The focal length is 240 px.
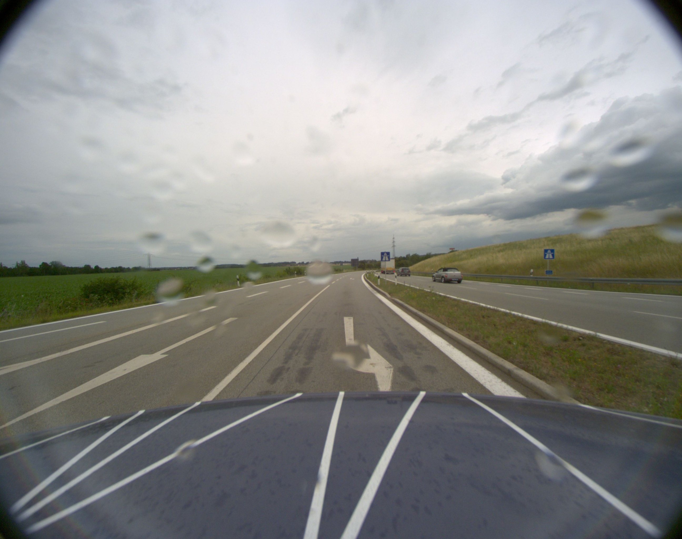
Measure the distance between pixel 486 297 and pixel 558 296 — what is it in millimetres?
4063

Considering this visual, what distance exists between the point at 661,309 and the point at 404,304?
29.4ft

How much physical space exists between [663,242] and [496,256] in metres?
17.3

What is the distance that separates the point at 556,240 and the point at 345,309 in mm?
48482

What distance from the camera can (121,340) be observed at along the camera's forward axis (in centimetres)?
568

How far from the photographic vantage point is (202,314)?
8718 millimetres

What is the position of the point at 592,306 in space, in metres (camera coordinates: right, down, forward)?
(9.77, 1.33, 9.35)

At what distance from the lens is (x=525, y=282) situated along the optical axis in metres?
22.1

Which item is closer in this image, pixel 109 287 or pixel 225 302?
pixel 225 302

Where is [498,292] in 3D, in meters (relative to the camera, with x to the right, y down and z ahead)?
(10.01, 1.28, 15.35)

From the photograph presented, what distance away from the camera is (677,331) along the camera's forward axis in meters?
5.61

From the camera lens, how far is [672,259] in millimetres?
17050

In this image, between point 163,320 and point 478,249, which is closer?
point 163,320

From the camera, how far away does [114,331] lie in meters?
6.58

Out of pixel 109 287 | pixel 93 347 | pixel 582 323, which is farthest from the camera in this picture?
pixel 109 287

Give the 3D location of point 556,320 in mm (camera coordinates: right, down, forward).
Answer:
(6130, 1390, 6851)

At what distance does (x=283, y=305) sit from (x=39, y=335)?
708 cm

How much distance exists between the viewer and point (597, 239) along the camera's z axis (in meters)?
31.8

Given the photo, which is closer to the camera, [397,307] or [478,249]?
[397,307]

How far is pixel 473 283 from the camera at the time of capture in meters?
23.9

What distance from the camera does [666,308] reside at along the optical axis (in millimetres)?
8736

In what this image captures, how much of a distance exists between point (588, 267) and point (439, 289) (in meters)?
16.1

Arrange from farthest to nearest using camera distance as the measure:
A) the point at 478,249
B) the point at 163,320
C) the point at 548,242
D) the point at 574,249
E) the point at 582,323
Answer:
the point at 478,249, the point at 548,242, the point at 574,249, the point at 163,320, the point at 582,323
